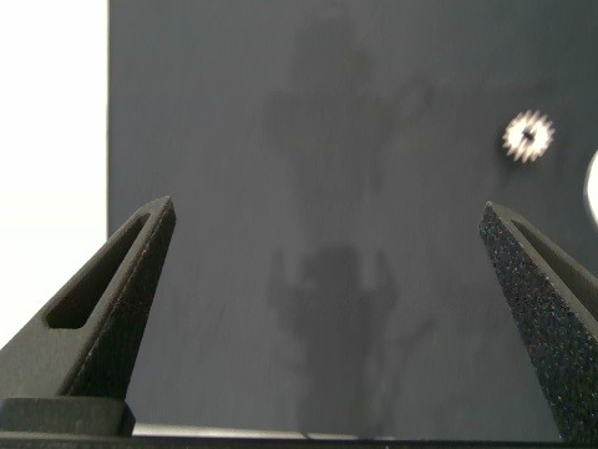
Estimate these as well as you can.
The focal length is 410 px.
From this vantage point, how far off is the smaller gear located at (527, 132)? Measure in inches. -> Approximately 15.3 inches.
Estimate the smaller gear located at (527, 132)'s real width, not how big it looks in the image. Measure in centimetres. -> About 4.7 centimetres, judging by the image.
